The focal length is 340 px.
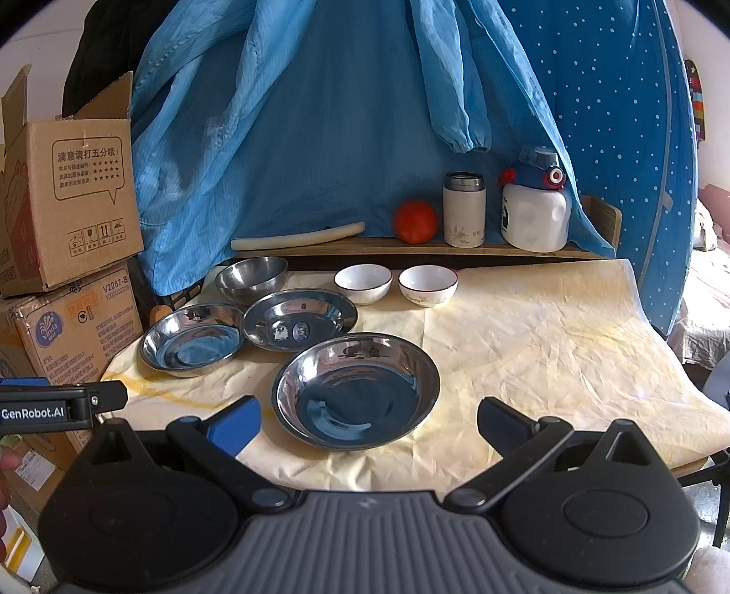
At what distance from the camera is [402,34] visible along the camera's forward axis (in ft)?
1.179

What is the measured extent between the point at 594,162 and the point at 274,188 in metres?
0.579

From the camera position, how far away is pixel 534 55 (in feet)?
1.216

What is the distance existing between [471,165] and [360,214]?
0.700ft

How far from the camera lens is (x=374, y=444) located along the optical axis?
26.8cm

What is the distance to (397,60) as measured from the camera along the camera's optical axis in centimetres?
38.6

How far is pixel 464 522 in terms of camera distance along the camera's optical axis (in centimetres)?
4.9

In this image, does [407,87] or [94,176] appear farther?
[407,87]

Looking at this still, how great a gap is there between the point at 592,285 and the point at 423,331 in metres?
0.285

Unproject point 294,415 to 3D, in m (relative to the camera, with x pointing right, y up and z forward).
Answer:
(-0.072, -0.094, 0.313)

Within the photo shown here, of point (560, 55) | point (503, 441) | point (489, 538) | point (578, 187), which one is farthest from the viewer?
point (578, 187)

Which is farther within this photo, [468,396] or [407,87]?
[407,87]

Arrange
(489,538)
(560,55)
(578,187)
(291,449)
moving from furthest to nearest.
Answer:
1. (578,187)
2. (560,55)
3. (291,449)
4. (489,538)

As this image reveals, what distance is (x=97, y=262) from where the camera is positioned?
1.019 ft

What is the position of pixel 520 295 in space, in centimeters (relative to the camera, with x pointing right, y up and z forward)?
(23.3, 3.3, 48.2)

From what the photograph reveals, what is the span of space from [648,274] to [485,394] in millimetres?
489

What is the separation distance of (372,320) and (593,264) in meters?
0.360

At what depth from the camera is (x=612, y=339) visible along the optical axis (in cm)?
36.6

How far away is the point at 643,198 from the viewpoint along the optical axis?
43.9 centimetres

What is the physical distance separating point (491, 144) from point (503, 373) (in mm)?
317

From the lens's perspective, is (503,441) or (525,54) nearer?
(503,441)

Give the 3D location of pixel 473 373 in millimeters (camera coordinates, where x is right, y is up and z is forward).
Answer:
(116, -62, 356)

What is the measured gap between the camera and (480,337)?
0.409 m
